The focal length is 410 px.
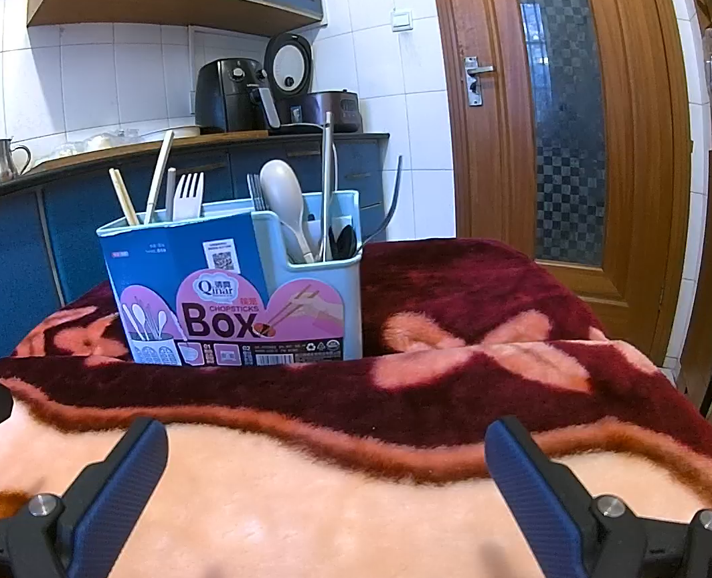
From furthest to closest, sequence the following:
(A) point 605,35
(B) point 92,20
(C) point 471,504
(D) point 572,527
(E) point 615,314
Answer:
1. (E) point 615,314
2. (A) point 605,35
3. (B) point 92,20
4. (C) point 471,504
5. (D) point 572,527

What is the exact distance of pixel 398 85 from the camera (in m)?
1.425

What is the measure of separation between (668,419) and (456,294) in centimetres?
22.8

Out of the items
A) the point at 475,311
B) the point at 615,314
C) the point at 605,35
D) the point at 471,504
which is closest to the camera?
the point at 471,504

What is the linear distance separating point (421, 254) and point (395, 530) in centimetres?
39.9

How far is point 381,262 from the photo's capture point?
49.1 centimetres

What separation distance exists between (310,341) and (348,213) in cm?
9.9

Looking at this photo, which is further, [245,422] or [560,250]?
[560,250]

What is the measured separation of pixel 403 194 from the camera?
156.9cm

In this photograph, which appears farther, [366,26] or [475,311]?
[366,26]

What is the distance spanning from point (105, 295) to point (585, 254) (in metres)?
1.395

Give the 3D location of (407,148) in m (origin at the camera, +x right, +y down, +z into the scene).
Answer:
(0.201, -0.538, 1.500)

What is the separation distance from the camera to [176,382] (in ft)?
0.844

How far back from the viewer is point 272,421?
0.213 meters

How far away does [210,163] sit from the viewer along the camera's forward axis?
0.866 metres

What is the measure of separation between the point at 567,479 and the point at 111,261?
0.296 meters

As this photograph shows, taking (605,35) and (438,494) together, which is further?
(605,35)

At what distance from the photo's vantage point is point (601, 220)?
47.47 inches

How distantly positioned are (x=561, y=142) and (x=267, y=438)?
136.5 centimetres

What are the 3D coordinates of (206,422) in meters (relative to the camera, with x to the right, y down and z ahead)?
(-0.084, 0.076, 0.213)

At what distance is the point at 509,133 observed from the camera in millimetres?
1263

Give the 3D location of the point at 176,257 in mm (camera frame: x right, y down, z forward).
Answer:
(-116, -21, 248)

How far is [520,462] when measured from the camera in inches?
3.39
